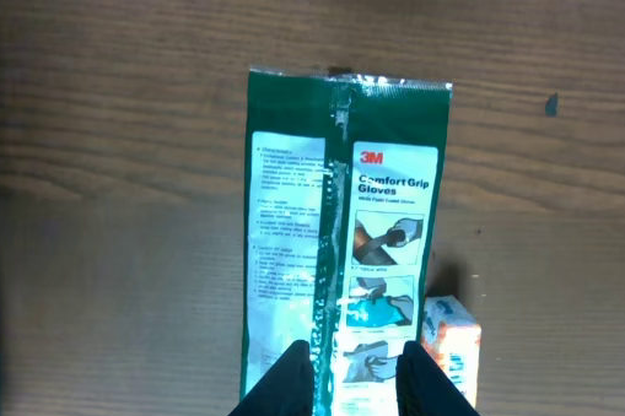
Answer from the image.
Question: Give me the depth of the bag located at [346, 130]. Tell me briefly.
Answer: Somewhere near 0.277 m.

Question: What left-right and up-down translation of the end effector aligns it with the bag located at [346, 130], leaving depth alone? Tell me briefly.
Answer: Adjust 0.003 m to the left and 0.007 m up.

